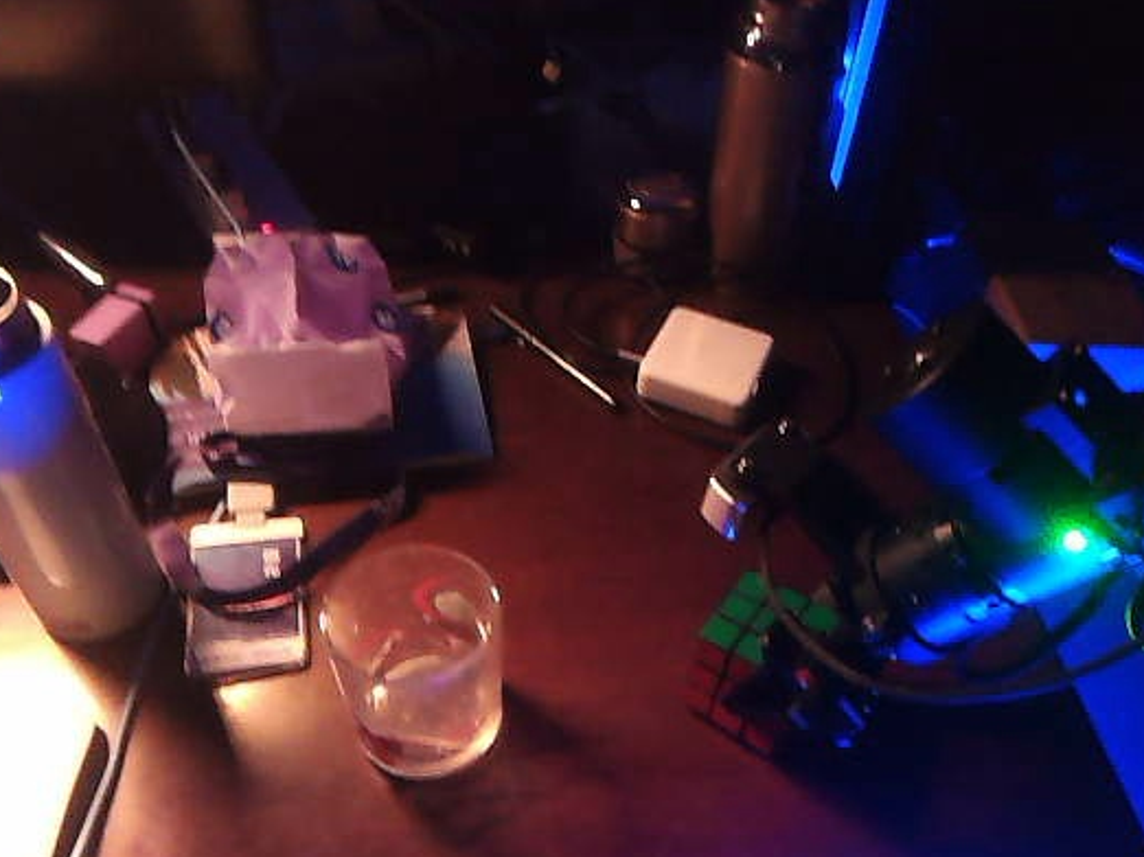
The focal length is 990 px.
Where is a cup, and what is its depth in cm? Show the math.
Pixel: (410, 684)
Opposite edges: (412, 542), (412, 779)
Size in pixels = 779 − 542 = 237 px
Actual size ≈ 11.6 cm
Depth = focal length × actual size ÷ size in pixels = 990 × 11.6 ÷ 237 = 48.5 cm
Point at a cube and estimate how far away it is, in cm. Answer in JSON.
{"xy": [741, 663], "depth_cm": 48.1}
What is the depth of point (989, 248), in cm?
81.0
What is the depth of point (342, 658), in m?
0.438
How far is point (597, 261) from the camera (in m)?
0.798
